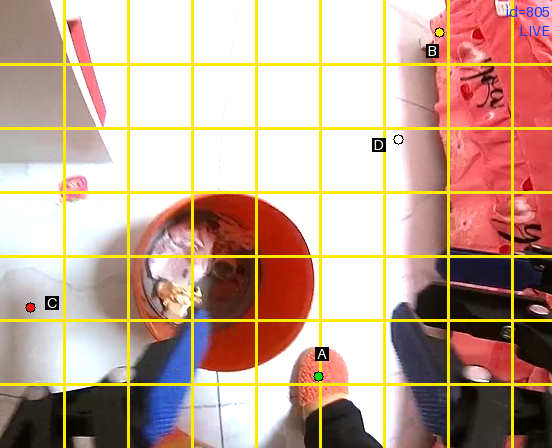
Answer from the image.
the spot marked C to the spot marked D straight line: 97.0 cm
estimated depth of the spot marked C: 46.7 cm
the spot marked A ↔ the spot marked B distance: 102.9 cm
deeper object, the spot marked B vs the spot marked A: the spot marked B
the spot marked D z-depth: 80.2 cm
